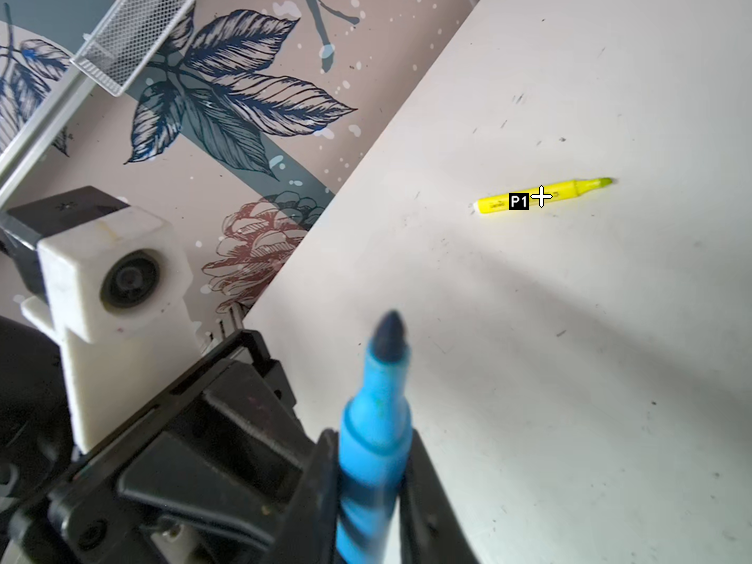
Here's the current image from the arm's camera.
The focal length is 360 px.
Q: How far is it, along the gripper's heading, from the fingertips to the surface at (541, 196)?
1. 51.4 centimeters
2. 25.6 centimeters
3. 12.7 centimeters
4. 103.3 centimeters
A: 2. 25.6 centimeters
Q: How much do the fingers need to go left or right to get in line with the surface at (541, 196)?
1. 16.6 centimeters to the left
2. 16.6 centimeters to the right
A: 2. 16.6 centimeters to the right
